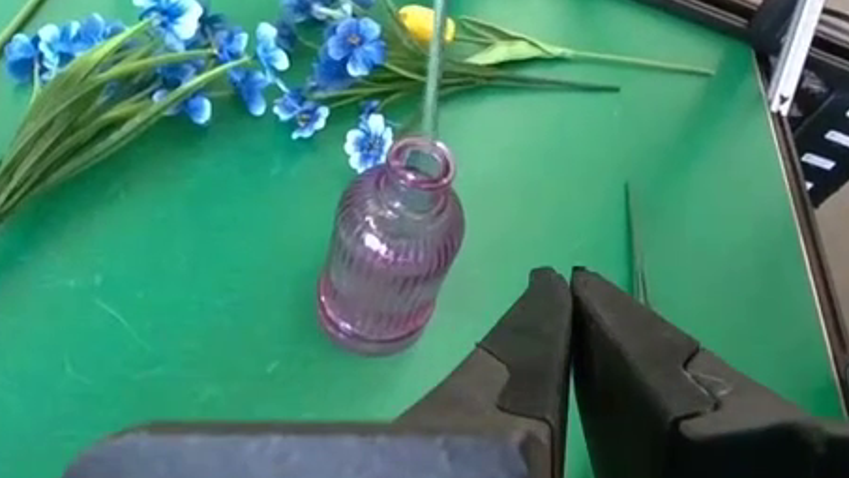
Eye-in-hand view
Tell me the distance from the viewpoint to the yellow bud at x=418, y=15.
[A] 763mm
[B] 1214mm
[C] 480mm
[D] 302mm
C

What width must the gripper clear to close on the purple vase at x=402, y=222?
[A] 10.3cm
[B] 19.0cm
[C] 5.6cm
C

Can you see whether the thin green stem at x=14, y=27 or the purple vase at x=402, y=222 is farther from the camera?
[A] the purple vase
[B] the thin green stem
B

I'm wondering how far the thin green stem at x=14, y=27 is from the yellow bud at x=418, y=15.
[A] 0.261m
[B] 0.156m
A

